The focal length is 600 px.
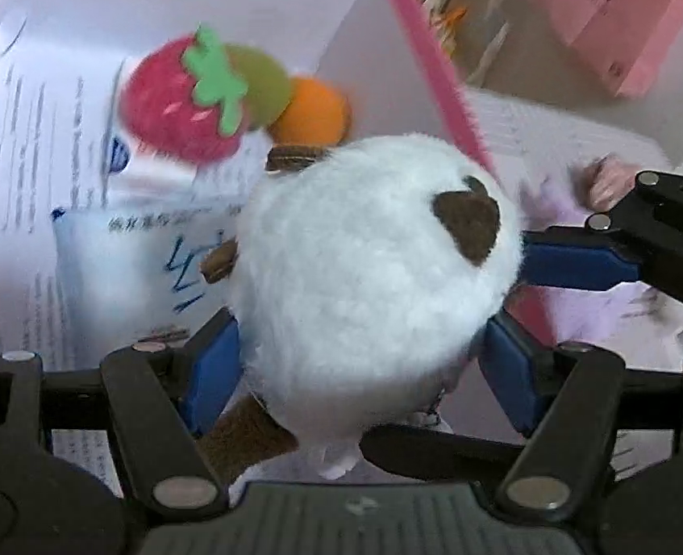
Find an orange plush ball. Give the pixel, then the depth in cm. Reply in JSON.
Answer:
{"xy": [315, 112], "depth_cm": 31.0}

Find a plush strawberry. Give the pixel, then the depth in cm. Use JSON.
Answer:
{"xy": [182, 104], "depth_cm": 24.4}

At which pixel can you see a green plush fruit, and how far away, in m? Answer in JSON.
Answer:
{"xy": [263, 88], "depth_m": 0.289}

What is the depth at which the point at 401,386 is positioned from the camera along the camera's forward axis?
0.133 metres

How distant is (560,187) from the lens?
426 millimetres

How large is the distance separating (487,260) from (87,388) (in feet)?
0.290

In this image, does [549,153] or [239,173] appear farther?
[549,153]

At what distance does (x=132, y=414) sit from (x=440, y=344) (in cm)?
7.0

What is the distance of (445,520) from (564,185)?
0.416m

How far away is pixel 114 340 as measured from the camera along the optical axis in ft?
0.740

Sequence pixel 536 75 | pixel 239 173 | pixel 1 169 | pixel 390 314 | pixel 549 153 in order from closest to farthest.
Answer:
pixel 390 314 < pixel 1 169 < pixel 239 173 < pixel 549 153 < pixel 536 75

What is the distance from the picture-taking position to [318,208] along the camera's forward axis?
5.27 inches

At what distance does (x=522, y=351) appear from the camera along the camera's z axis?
119 millimetres

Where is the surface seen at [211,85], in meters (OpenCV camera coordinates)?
(-0.057, -0.082, 0.248)

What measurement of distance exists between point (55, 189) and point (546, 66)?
1.111 metres

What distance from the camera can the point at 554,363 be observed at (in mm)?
111

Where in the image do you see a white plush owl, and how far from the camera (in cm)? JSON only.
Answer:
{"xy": [372, 285], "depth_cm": 12.7}

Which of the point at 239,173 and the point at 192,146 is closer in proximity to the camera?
the point at 192,146

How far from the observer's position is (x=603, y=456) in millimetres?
71

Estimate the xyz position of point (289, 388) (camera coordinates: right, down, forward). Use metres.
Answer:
(-0.012, 0.026, 0.137)

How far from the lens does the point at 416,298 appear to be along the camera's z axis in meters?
0.126
